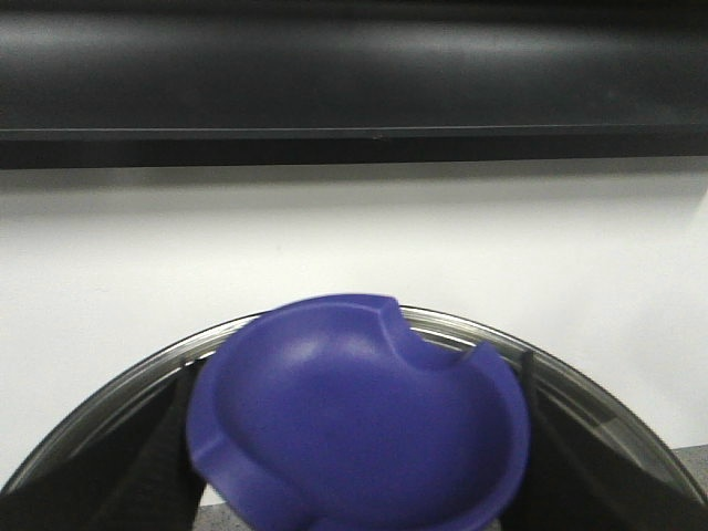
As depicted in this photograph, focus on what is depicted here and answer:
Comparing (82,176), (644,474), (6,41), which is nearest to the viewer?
(644,474)

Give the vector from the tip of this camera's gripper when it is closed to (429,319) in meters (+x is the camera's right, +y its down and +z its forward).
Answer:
(0.025, -0.008, 0.061)

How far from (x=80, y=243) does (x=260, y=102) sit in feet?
0.566

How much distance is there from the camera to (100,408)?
0.508ft

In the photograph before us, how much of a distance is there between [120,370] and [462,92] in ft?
1.069

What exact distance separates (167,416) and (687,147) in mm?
399

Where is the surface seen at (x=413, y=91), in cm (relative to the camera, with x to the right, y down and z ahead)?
(3.7, -9.6, 34.6)

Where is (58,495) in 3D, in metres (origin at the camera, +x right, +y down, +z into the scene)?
(-0.034, 0.029, 0.064)

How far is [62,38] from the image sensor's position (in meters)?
0.313

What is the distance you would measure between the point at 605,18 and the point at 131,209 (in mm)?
355

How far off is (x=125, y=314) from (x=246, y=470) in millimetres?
360

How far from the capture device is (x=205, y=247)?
1.325ft

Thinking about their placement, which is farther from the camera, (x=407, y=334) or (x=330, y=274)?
(x=330, y=274)

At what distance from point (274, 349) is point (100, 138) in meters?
0.241

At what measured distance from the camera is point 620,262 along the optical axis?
18.48 inches

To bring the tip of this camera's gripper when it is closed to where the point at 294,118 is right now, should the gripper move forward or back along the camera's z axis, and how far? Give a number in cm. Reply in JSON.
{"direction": "forward", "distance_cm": 21.1}

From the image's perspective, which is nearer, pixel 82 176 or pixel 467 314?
pixel 82 176

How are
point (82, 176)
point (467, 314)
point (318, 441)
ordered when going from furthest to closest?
point (467, 314) > point (82, 176) > point (318, 441)

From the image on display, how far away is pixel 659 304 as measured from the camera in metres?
0.488

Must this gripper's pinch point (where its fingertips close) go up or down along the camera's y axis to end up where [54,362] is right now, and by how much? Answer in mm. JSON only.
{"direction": "down", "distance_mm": 56}

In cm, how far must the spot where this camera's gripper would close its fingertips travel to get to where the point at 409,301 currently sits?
33.6

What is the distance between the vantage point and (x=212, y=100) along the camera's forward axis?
12.64 inches

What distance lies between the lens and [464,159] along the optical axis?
1.155ft

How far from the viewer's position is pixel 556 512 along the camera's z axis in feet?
0.262

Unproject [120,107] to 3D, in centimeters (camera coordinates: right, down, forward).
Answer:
(-13.3, -7.7, 31.1)

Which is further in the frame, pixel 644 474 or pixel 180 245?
pixel 180 245

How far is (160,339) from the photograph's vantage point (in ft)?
1.383
